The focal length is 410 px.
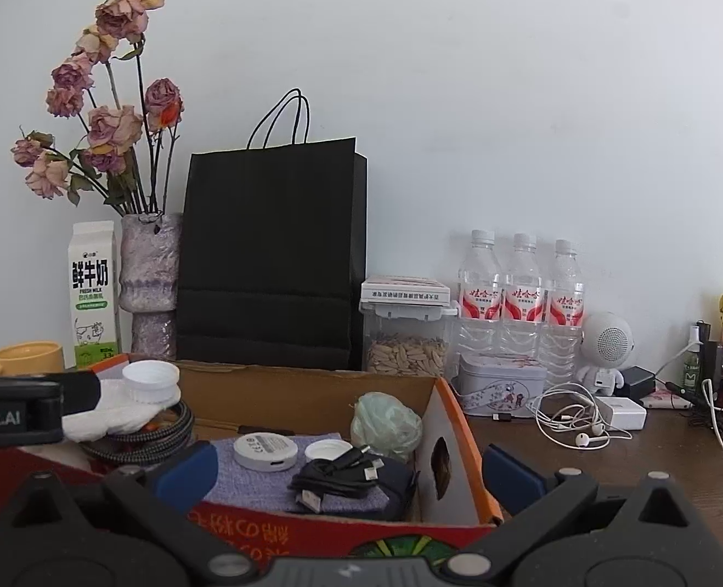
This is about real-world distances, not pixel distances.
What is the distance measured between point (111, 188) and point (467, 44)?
1.996 ft

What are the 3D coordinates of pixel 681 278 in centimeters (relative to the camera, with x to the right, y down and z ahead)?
(53.3, -4.7, 52.8)

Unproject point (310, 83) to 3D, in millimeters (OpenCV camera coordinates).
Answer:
(-80, -350, 608)

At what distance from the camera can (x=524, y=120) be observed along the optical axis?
0.561 metres

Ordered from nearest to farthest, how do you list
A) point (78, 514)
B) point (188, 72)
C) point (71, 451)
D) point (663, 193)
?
1. point (78, 514)
2. point (71, 451)
3. point (663, 193)
4. point (188, 72)

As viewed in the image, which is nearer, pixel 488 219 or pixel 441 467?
pixel 441 467

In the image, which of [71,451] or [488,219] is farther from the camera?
[488,219]

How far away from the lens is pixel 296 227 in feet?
1.671

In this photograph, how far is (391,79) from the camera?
1.931ft

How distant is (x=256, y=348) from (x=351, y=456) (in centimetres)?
33.6

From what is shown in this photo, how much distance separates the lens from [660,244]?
53.3 cm

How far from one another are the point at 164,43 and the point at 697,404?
1.152 meters

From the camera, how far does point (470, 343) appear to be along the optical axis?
0.536 meters

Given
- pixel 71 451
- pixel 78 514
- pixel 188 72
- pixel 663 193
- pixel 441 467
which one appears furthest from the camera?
pixel 188 72

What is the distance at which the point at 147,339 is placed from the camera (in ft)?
1.845

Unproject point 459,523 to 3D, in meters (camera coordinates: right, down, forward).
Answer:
(0.051, 0.114, 0.179)

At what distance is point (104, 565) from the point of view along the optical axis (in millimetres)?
43

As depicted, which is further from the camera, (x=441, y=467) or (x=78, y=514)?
(x=441, y=467)

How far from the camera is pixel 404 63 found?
58.4 centimetres

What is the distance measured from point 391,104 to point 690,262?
21.99 inches

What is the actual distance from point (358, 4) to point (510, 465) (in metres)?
0.743

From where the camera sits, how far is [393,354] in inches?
19.22

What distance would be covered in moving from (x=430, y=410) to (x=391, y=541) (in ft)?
0.693
